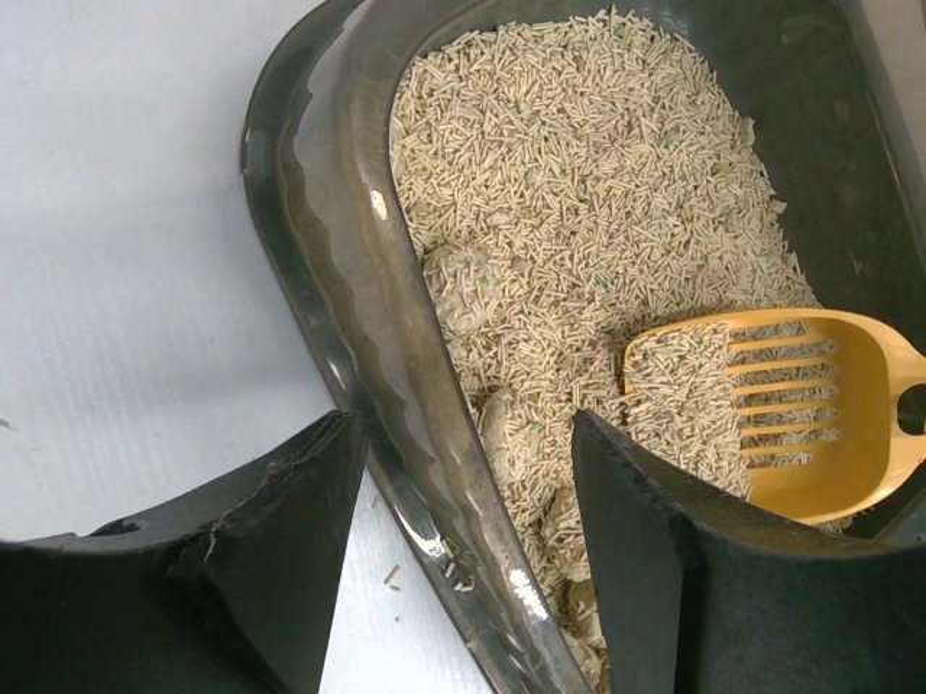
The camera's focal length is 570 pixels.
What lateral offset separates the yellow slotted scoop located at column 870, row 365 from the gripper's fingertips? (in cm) Compared with the fingertips, the yellow slotted scoop located at column 870, row 365 sits off to the side by 17.4 centimeters right.
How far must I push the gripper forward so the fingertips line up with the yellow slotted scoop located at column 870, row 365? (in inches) Along the gripper's pointing direction, the yellow slotted scoop located at column 870, row 365 lies ahead of the fingertips by 2.8 inches.
